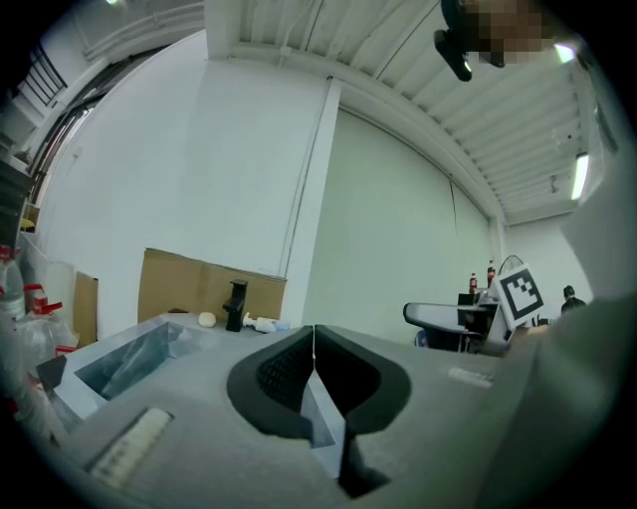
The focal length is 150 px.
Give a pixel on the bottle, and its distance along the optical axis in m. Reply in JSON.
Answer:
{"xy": [262, 324], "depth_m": 0.456}

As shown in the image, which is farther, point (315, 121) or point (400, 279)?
point (400, 279)

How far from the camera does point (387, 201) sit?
1049 mm

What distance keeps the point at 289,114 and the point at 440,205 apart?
1.640m

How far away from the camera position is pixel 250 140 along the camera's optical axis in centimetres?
60.8

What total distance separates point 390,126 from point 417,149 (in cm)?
41.8

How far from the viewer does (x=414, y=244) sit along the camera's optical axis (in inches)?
43.26

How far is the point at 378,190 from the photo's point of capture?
1.033 meters

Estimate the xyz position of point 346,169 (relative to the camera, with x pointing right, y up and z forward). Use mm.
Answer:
(212, 593, 968)

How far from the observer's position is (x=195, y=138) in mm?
518

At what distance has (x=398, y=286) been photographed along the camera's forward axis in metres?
1.004

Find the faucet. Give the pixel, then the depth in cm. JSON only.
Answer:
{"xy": [234, 304], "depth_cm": 35.5}

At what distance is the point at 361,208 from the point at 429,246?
775 millimetres

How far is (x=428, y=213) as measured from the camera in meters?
1.209

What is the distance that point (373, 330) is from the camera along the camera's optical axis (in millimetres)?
906

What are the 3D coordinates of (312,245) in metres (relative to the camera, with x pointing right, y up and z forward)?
(-0.019, 0.034, 0.614)

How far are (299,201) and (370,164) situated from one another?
2.609 feet

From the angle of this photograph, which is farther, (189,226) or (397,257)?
(397,257)

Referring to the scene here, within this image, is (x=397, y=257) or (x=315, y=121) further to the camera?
(x=397, y=257)
